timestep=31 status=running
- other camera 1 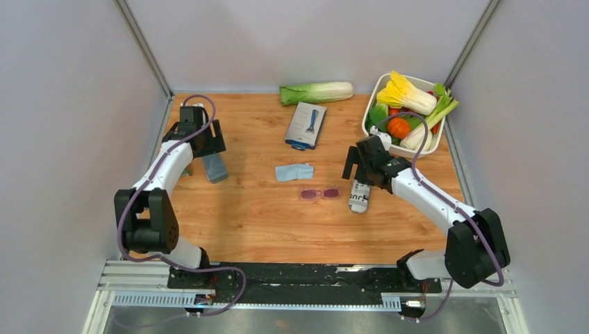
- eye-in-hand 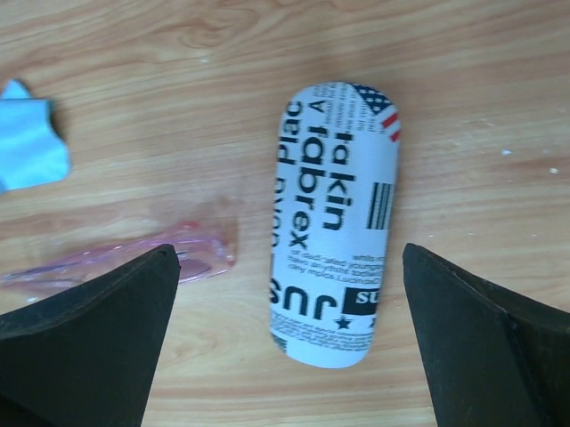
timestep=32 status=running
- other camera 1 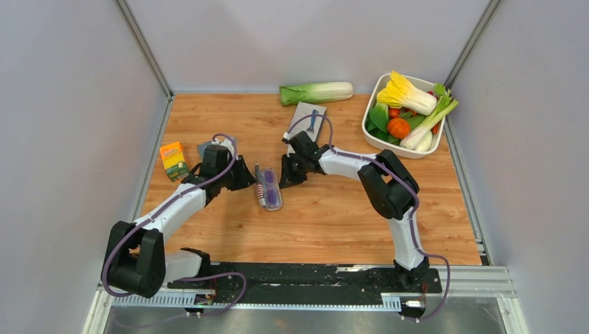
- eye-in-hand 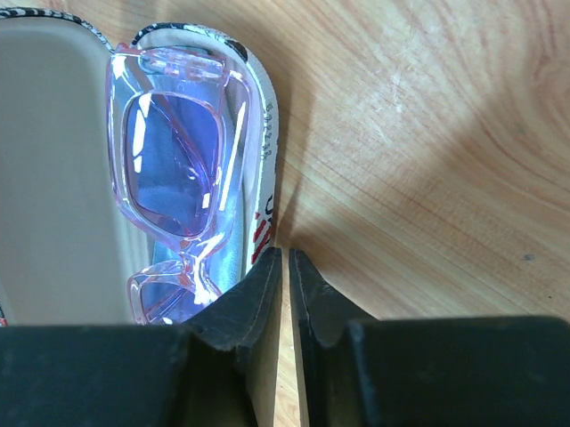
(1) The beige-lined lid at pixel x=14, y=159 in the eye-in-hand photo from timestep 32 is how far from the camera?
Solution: About 12.7 cm.
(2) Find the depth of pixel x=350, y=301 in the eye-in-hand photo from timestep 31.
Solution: It's 19.9 cm away.
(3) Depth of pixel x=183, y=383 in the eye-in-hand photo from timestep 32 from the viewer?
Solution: Estimated at 3.7 cm.
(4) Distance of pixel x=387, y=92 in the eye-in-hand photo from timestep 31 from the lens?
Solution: I'd say 20.7 cm.
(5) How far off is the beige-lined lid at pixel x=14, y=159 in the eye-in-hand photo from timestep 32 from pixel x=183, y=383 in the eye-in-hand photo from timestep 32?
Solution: About 12.6 cm, straight-line.
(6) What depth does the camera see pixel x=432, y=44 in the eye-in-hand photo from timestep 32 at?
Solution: Depth: 9.5 cm.
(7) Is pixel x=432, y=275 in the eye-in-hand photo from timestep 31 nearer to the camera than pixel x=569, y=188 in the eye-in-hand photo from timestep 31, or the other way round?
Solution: Pixel x=432, y=275 in the eye-in-hand photo from timestep 31, by the look of it.
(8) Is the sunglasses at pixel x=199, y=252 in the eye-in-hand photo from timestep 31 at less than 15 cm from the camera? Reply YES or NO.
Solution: NO
